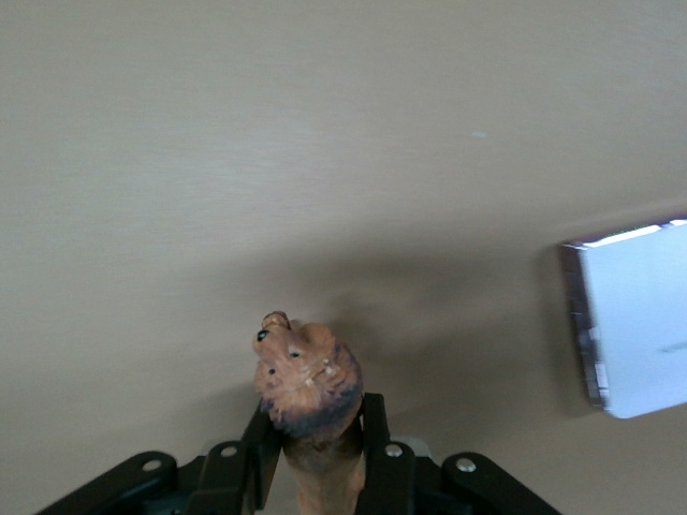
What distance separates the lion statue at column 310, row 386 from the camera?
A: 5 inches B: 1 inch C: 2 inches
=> A
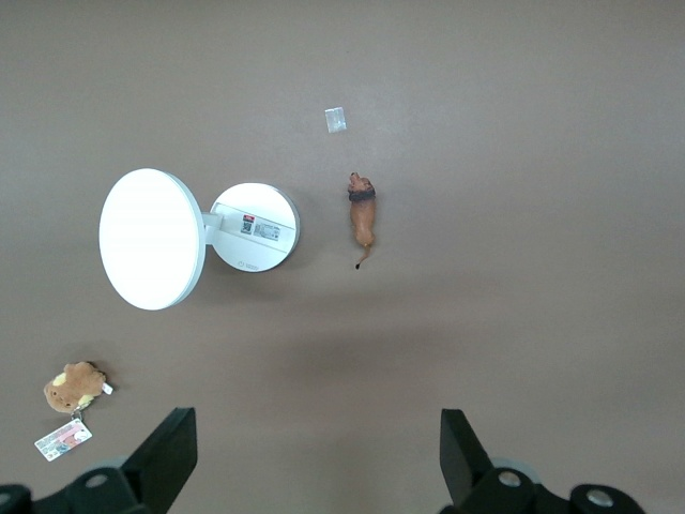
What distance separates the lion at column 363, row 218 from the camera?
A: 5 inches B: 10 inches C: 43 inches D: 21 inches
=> D
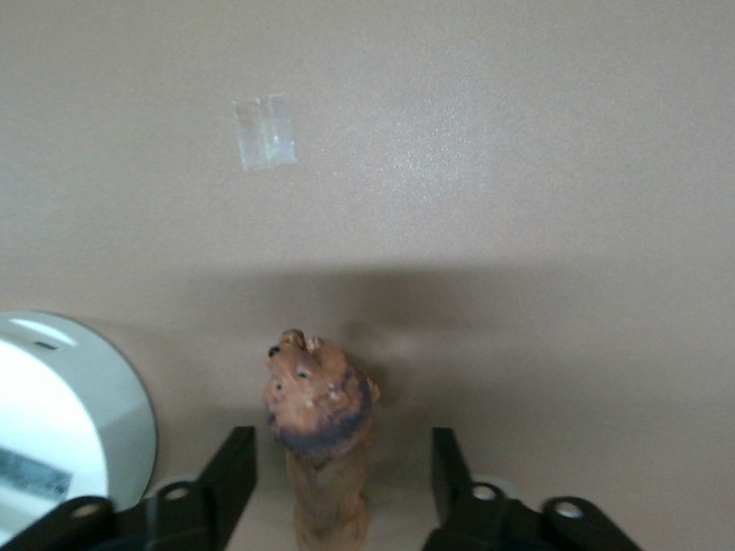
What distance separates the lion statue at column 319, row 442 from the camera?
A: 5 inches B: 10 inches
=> A
